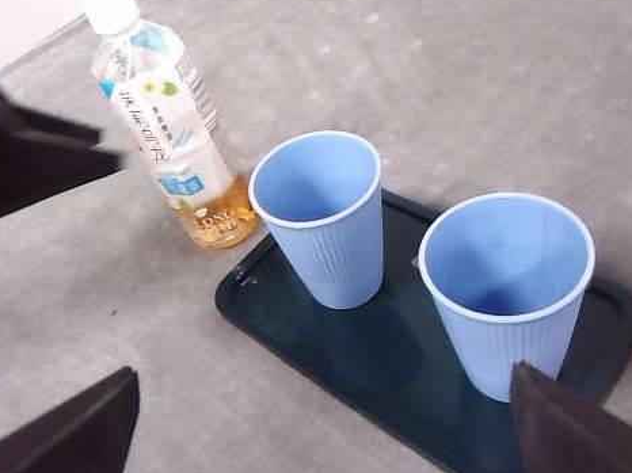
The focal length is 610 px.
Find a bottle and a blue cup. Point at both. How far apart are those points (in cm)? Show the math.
Bottle: at (148, 77), depth: about 38.5 cm
Blue cup: at (315, 186), depth: about 42.4 cm
Difference across the image: about 12.3 cm
Depth difference = 42.4 - 38.5 = 3.9 cm
Straight-line distance = sqrt(difference across the image^2 + depth difference^2) = sqrt(12.3^2 + 3.9^2) = 12.9 cm
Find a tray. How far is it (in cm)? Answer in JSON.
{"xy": [384, 355], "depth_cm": 40.8}
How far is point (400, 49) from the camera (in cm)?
64.4
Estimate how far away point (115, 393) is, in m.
0.11
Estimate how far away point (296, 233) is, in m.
0.36
